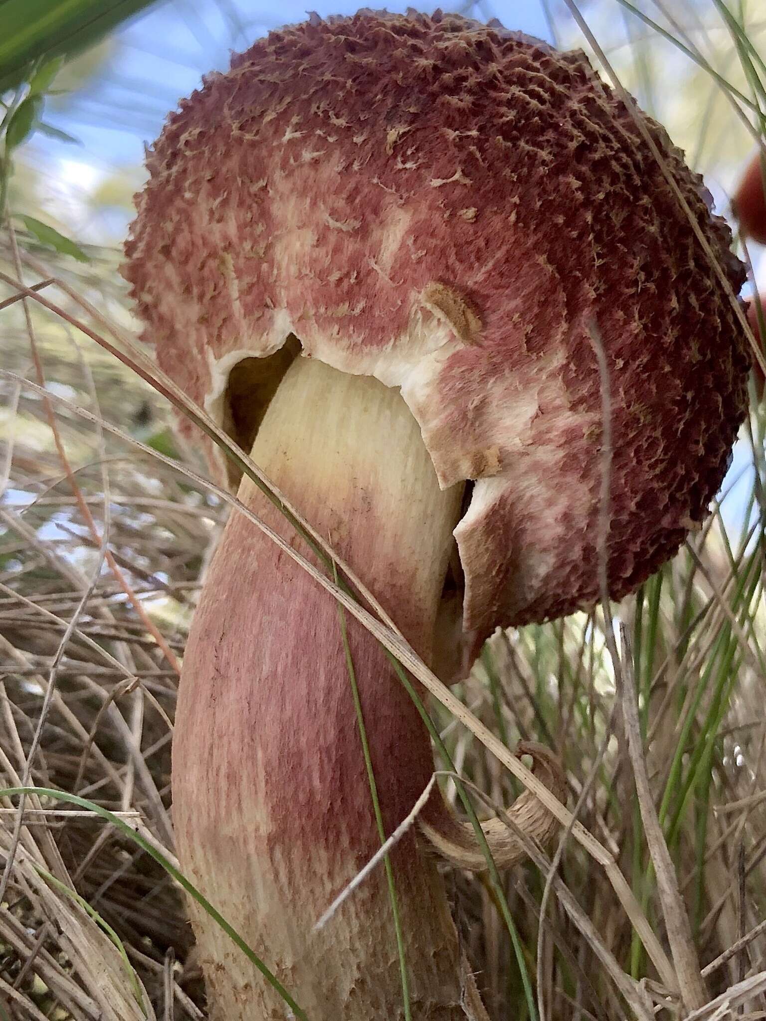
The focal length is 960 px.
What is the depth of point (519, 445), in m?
0.133
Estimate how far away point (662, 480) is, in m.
0.138
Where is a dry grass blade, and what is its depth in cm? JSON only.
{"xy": [660, 851], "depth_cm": 10.3}
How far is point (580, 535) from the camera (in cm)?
14.2
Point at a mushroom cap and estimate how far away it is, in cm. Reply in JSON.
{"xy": [461, 282], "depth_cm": 12.4}
